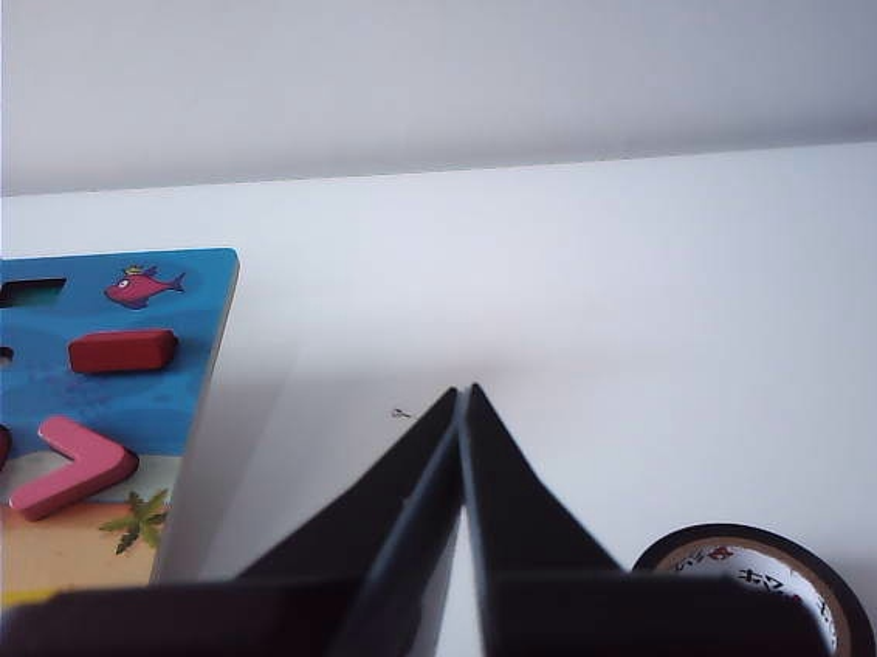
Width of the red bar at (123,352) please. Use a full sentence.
From the image, the width of the red bar at (123,352) is estimated at 0.015 m.
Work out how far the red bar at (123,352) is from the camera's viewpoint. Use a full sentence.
Relative to the camera, the red bar at (123,352) sits at a depth of 0.250 m.
